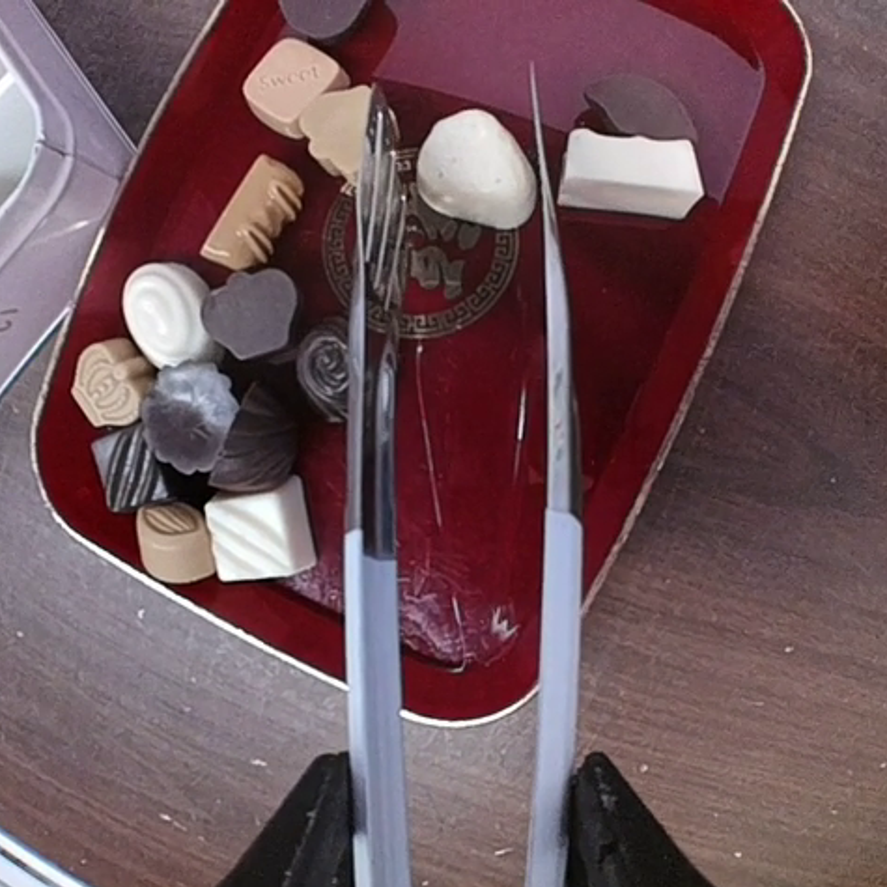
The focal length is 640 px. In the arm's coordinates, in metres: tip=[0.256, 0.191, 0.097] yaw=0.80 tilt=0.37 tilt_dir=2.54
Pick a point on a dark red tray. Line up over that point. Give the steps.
Dark red tray: at (652, 281)
Where the gripper would land: (480, 617)
Error right in the image ≈ 0.049 m
Error up in the image ≈ 0.095 m
Image right, in the arm's axes = (cos(yaw), sin(yaw)) = (cos(0.80), sin(0.80)) = (0.697, 0.717)
Image up, in the arm's axes = (-sin(yaw), cos(yaw)) = (-0.717, 0.697)
Move = error right × image right + error up × image up = 0.049 × (0.697, 0.717) + 0.095 × (-0.717, 0.697) = (-0.034, 0.101) m
Target = tip + move = (0.256, 0.191) + (-0.034, 0.101) = (0.222, 0.292) m
Distance to move = √((-0.034)² + 0.101²) = 0.107 m
Already lined up (within 0.02 m)? 0.107 ≥ 0.02, so no
